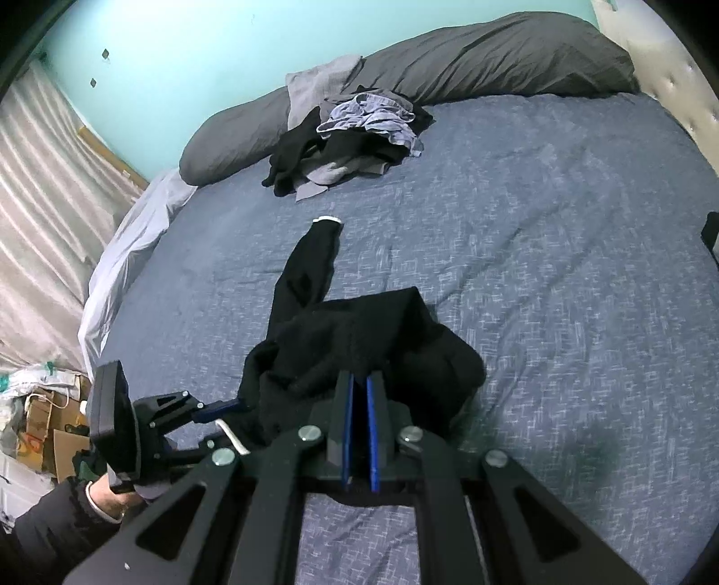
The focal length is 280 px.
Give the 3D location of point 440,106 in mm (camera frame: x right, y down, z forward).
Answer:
(221, -559, 589)

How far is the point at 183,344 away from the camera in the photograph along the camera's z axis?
0.51 meters

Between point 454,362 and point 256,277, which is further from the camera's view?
point 256,277

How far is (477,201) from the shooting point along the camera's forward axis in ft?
1.27

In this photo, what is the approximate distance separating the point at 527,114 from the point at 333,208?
51.6 cm

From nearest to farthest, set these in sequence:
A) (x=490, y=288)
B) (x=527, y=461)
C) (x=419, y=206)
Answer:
1. (x=527, y=461)
2. (x=490, y=288)
3. (x=419, y=206)

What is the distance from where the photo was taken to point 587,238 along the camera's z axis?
27.3cm

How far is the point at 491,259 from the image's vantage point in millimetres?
330

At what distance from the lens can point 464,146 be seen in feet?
1.53

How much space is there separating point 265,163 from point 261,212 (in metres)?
0.31

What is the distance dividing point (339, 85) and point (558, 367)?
2.865 ft

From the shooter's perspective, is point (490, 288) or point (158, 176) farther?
point (158, 176)

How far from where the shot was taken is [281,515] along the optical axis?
4.8cm

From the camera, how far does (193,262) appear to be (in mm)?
678

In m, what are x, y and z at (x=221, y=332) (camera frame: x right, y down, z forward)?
(-0.262, 0.042, 0.480)

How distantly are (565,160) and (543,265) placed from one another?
0.26m

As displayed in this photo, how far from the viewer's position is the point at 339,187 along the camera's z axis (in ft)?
1.83
